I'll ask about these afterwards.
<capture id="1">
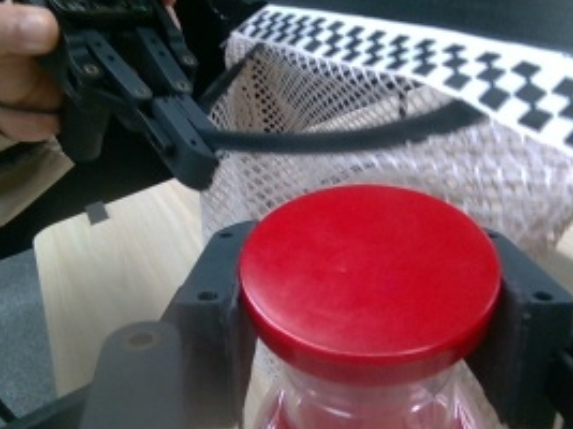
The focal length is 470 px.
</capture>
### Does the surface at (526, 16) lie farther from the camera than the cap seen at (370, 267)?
yep

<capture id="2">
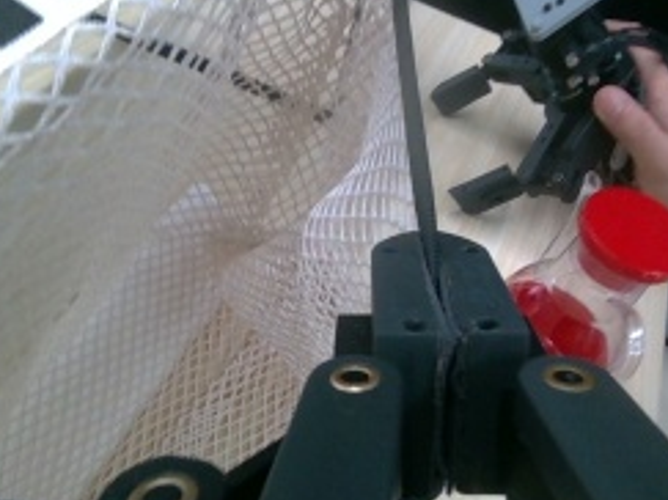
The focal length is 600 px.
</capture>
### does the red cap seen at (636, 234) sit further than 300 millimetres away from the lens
nope

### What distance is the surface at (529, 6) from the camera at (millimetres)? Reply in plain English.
Its depth is about 321 millimetres.

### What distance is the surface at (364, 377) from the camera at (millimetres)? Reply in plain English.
About 74 millimetres.

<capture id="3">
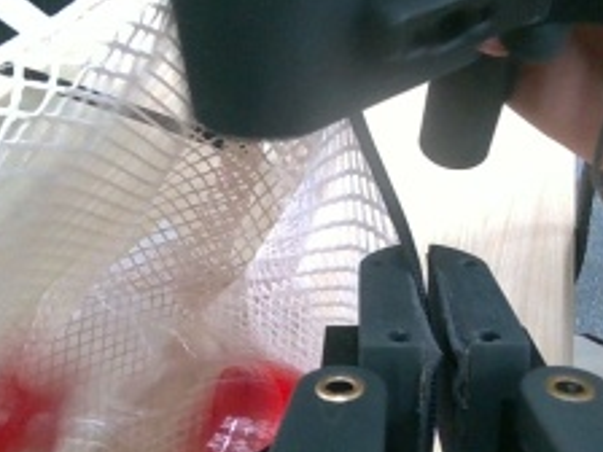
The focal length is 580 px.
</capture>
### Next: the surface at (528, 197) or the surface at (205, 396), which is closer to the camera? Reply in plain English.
The surface at (205, 396) is the nearer one.

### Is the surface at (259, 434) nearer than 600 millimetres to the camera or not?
yep

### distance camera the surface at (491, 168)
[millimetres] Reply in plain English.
I'd say 463 millimetres.

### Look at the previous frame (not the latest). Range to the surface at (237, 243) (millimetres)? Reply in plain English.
About 284 millimetres from the camera.

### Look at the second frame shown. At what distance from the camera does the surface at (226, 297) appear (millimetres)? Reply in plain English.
Estimated at 300 millimetres.

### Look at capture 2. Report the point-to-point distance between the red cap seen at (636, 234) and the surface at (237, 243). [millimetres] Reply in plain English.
approx 172 millimetres

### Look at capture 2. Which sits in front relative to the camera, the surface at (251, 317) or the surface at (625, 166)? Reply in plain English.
The surface at (251, 317) is the nearer one.

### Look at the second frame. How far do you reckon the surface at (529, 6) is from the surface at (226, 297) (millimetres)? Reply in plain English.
They're about 226 millimetres apart.

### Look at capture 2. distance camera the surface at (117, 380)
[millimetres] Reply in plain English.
Somewhere near 270 millimetres.

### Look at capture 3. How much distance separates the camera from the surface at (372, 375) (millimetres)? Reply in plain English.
Around 74 millimetres.

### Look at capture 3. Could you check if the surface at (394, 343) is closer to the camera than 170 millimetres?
yep

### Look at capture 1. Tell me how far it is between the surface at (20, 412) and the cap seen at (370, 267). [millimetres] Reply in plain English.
I'd say 1308 millimetres.

